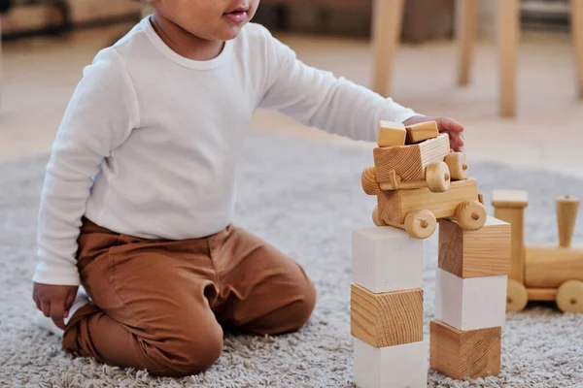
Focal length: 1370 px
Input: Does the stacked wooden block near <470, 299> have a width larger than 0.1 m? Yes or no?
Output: No
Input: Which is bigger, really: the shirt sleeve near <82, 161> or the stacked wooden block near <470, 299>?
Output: shirt sleeve
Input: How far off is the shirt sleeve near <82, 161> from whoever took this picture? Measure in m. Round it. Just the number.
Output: 1.4
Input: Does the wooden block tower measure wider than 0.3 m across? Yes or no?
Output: No
